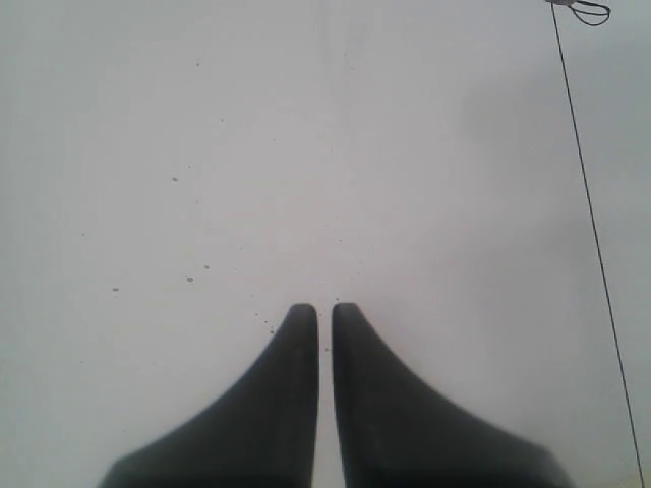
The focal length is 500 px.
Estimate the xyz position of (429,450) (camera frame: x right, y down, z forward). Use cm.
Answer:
(1.2, 2.6, 5.7)

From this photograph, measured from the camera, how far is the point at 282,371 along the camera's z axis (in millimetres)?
82

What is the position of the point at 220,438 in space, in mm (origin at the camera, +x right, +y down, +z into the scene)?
(-12, 26, 60)

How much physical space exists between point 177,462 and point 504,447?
37mm

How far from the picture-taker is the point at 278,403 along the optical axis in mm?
72

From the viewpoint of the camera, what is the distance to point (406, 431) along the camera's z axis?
2.47 inches

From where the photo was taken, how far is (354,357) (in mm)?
88

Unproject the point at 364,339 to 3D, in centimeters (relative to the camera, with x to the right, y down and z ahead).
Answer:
(0.8, 2.3, 9.8)

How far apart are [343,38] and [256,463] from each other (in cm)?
33.2

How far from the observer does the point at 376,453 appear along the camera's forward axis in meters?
0.057

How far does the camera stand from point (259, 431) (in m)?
0.063

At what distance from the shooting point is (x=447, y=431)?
6.3 cm

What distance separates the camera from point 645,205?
330mm

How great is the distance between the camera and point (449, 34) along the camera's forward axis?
349mm
